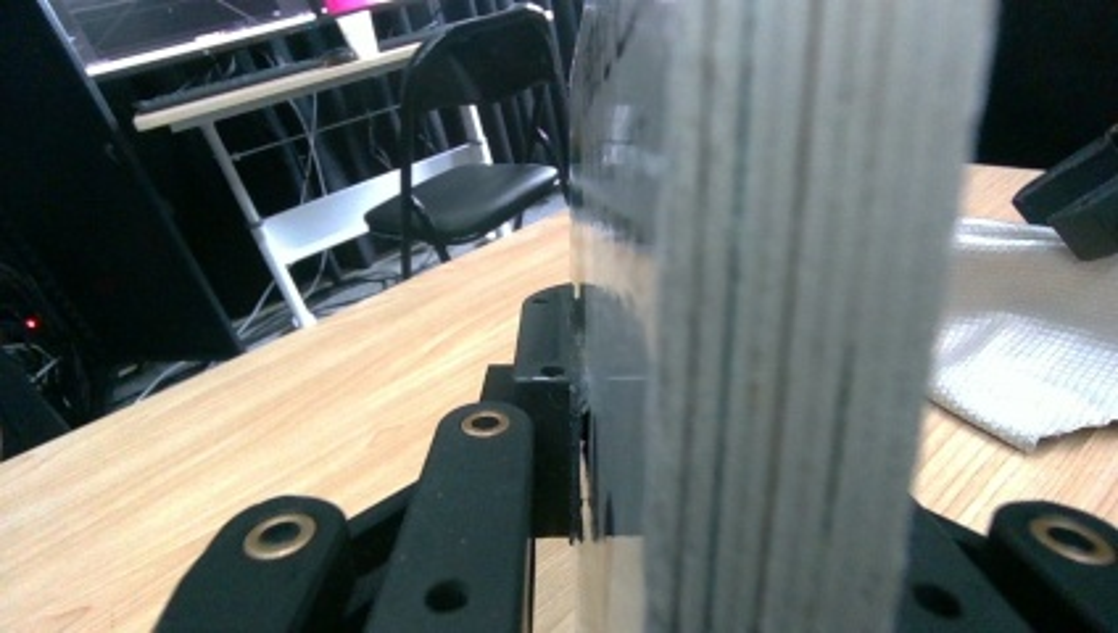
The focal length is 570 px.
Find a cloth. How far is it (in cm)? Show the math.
Position in the image: (1027, 349)
Edge pixels: (1017, 446), (1049, 227)
Span in pixels = √((1049 - 1017)² + (446 - 227)²) = 221 px
Physical span ≈ 9.4 cm
Distance = focal length · physical span / span in pixels = 570 · 9.4 / 221 = 24.2 cm
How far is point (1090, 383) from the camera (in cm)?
23.0
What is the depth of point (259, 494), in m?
0.298
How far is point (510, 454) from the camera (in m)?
0.076
